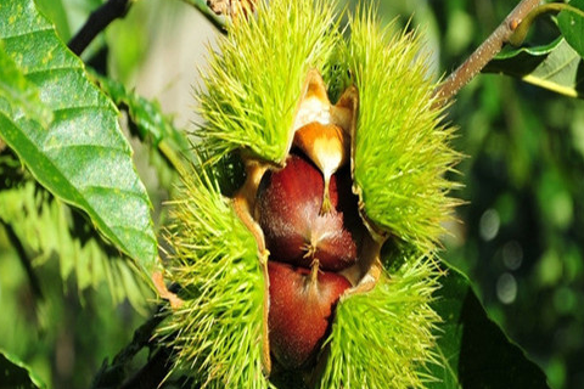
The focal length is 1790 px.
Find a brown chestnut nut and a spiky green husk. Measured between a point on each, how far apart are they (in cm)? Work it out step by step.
Brown chestnut nut: at (305, 216), depth ≈ 32.6 cm
Spiky green husk: at (219, 313), depth ≈ 32.2 cm
Offset across the image ≈ 2.3 cm
Depth offset = 32.6 - 32.2 = 0.4 cm
Total distance = √(offset across the image² + depth offset²) = √(2.3² + 0.4²) = 2.3 cm
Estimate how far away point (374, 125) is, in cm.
32.5
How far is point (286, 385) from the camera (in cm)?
33.4
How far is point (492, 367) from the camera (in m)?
0.354
